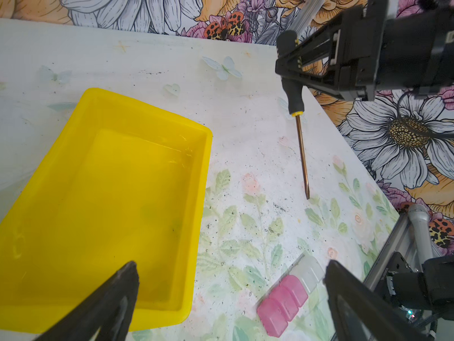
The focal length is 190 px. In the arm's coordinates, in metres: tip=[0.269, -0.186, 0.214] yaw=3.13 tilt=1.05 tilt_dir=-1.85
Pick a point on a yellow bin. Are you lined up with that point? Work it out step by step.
Yellow bin: pixel (108, 206)
Where the gripper would land, going straight down: (179, 279)
Gap right in the picture ≈ -0.096 m
Gap up in the picture ≈ 0.080 m
Picture right, in the arm's axes = (cos(yaw), sin(yaw)) = (cos(3.13), sin(3.13)) = (-1.000, 0.012)
Picture up, in the arm's axes = (-sin(yaw), cos(yaw)) = (-0.012, -1.000)
Move = gap right * picture right + gap up * picture up = -0.096 * (-1.000, 0.012) + 0.080 * (-0.012, -1.000) = (0.095, -0.081) m
New position = tip + move = (0.269, -0.186) + (0.095, -0.081) = (0.364, -0.267) m
Length of the move = sqrt(0.095^2 + (-0.081)^2) = 0.125 m
Lined up (within 0.02 m)? 0.125 >= 0.02, so no
